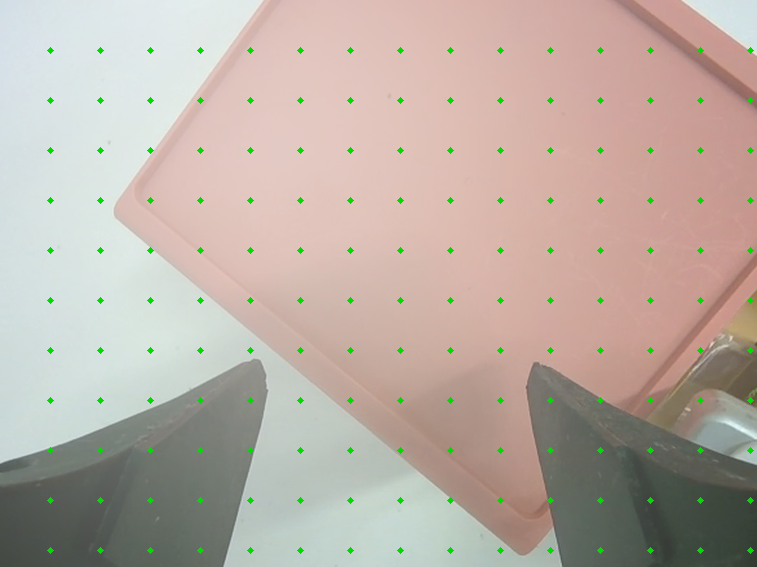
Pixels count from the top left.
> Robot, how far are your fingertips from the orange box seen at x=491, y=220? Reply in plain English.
About 6.8 cm.
